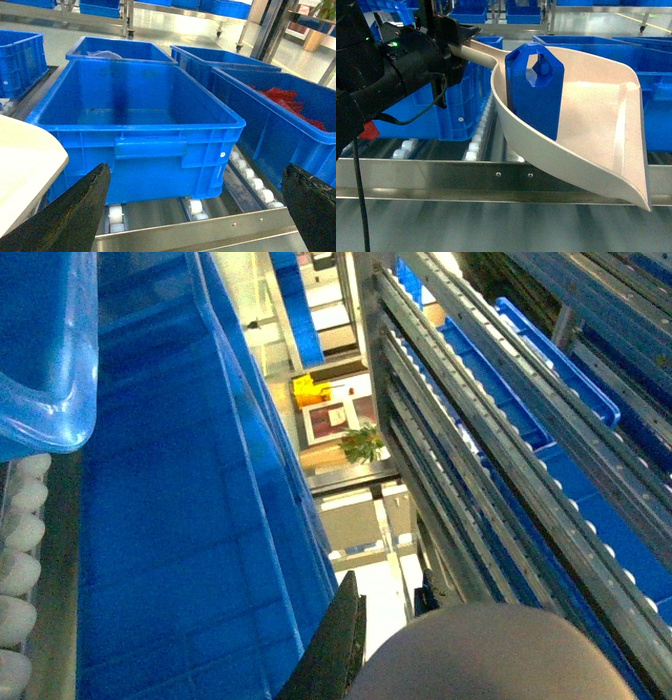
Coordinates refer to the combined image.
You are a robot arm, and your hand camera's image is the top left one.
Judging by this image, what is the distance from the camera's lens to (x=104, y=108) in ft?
2.270

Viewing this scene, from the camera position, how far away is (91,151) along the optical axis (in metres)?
0.292

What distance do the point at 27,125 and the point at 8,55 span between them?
56.5 centimetres

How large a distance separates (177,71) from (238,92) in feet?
0.649

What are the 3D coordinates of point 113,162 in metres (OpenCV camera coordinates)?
(-0.085, 0.047, 0.307)

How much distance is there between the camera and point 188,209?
393 mm

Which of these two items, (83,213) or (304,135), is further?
(304,135)

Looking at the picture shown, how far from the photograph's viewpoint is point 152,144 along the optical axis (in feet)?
0.963

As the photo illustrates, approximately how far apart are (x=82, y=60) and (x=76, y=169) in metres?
0.419

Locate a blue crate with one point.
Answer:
(141, 120)

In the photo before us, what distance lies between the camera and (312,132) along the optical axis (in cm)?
37.5

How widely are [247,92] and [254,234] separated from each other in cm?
33.7

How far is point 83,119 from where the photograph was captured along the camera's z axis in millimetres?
625

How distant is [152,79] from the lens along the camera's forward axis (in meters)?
0.686

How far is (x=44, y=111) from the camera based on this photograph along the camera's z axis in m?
0.306

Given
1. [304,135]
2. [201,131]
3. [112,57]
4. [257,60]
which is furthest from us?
[257,60]

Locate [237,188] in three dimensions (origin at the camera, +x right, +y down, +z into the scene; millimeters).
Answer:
(132, 118, 426)

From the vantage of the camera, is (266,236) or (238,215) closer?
(238,215)
